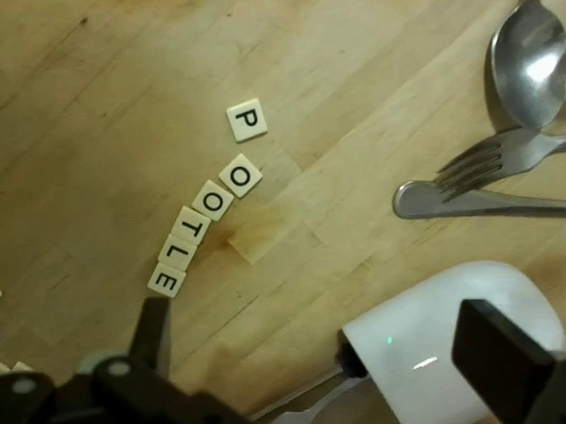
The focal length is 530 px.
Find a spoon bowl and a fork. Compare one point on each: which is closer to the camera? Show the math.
Spoon bowl: at (530, 37), depth ≈ 27.5 cm
Fork: at (507, 154), depth ≈ 30.5 cm
Compare the depths: 27.5 < 30.5
Closer to the camera: spoon bowl
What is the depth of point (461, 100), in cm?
29.6
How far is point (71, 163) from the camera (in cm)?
29.7
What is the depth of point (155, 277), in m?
0.321
